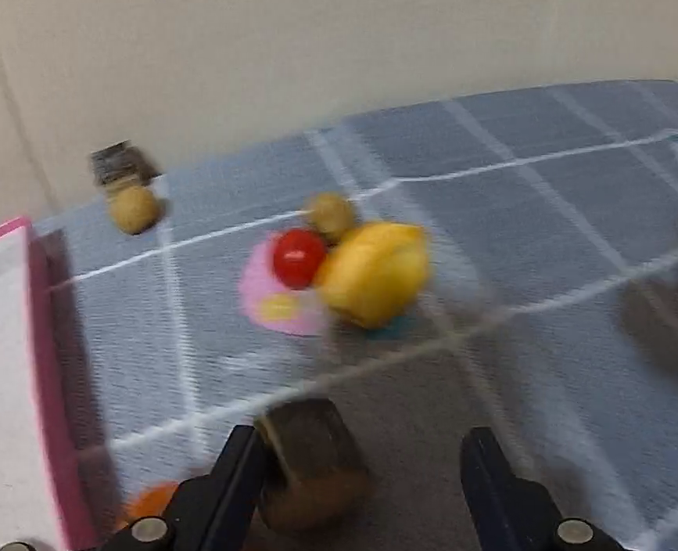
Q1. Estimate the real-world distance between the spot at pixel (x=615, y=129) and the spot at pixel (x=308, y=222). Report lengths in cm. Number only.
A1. 25.7

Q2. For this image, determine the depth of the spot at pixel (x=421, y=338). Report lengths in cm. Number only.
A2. 19.0

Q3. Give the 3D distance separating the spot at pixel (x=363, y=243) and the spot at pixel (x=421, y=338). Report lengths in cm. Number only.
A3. 4.4

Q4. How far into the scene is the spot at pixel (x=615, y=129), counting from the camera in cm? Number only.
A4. 31.3

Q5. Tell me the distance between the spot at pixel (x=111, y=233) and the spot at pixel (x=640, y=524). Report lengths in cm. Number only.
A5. 29.1

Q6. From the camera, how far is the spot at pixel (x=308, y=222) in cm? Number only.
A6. 22.4

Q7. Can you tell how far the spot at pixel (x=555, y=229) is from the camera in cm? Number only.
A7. 23.3

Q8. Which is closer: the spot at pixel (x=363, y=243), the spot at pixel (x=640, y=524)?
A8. spot at pixel (x=640, y=524)

